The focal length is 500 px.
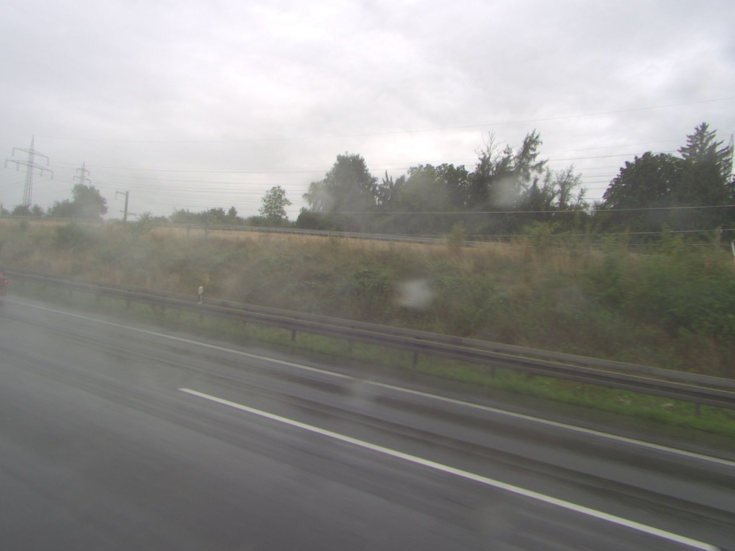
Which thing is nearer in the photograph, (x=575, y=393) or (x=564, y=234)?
(x=575, y=393)

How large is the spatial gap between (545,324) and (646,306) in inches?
118

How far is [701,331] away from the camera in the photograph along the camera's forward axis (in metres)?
12.7

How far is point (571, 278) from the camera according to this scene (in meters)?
18.0

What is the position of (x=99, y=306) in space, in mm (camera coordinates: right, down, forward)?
(-10163, 1125, 18388)

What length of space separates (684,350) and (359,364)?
8690mm

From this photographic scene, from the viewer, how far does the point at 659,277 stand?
1415 cm

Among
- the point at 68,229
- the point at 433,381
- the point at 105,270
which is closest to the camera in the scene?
the point at 433,381

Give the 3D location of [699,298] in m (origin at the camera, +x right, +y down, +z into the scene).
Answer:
(9.13, 0.62, 14.09)

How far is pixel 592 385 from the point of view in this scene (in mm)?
10762

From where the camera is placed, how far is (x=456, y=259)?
20.7 meters

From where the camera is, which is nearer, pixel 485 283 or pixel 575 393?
pixel 575 393

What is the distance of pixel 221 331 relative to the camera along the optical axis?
15401mm

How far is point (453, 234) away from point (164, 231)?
62.6 ft

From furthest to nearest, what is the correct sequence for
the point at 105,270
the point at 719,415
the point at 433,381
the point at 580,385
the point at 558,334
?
the point at 105,270, the point at 558,334, the point at 433,381, the point at 580,385, the point at 719,415

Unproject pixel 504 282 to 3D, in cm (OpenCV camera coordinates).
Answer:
(492, 26, 1820)

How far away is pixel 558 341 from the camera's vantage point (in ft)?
48.3

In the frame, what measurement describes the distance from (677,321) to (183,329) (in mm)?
15175

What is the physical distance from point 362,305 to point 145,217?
15443 millimetres

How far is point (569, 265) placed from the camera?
1855 centimetres

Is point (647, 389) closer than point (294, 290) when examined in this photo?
Yes

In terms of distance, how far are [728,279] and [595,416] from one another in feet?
24.3

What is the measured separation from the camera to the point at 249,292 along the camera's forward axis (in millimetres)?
20800
